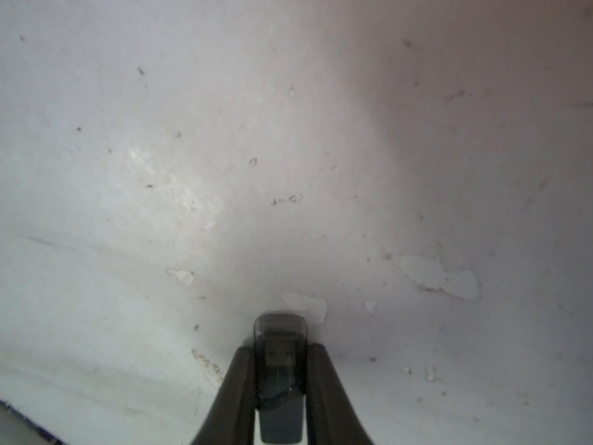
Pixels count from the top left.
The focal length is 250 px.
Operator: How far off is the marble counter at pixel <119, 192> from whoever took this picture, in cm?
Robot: I'd estimate 7.5cm.
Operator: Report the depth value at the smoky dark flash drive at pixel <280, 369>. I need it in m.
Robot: Close to 0.088m.
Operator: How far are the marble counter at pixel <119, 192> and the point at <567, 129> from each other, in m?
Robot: Looks like 0.137m.
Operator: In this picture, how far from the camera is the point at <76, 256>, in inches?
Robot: Roughly 3.2in.
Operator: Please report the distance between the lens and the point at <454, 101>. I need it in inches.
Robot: 2.9in from the camera.
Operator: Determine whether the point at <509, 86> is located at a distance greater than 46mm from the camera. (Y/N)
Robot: Y
